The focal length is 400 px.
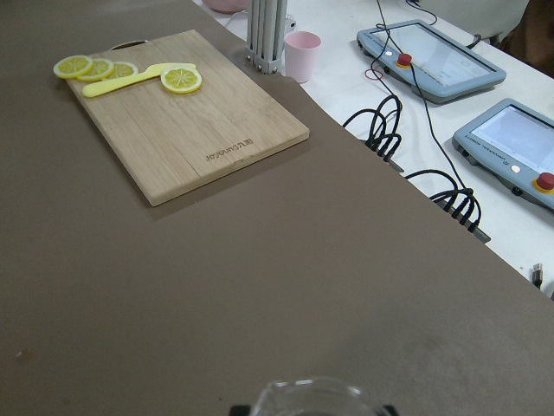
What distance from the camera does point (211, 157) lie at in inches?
19.95

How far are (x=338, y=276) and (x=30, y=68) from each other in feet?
1.884

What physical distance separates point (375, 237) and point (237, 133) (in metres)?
0.229

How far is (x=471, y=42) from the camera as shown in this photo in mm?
1041

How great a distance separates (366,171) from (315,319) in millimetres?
230

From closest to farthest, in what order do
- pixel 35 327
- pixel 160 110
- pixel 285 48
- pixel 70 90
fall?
1. pixel 35 327
2. pixel 160 110
3. pixel 70 90
4. pixel 285 48

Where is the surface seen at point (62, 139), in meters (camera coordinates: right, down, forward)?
(-0.285, -0.090, 0.530)

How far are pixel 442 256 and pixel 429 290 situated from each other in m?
0.052

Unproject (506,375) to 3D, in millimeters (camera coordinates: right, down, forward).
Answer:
(214, 158, 374)

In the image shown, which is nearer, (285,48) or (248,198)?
(248,198)

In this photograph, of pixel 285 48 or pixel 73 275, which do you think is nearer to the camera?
pixel 73 275

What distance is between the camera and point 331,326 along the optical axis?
391mm

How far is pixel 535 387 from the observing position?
1.207 feet

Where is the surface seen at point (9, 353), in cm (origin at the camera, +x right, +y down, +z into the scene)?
(-23.5, 12.8, 34.9)

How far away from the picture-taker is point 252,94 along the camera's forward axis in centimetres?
60.4

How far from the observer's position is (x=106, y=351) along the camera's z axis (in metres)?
0.357

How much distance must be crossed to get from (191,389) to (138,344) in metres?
0.065

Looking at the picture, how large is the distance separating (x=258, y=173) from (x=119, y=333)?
0.251 metres

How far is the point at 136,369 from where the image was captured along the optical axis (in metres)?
0.349

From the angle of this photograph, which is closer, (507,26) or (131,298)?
(131,298)

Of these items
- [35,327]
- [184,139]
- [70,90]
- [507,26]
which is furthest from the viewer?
[507,26]

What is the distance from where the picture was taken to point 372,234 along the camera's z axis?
470mm

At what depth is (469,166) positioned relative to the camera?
71.9 cm
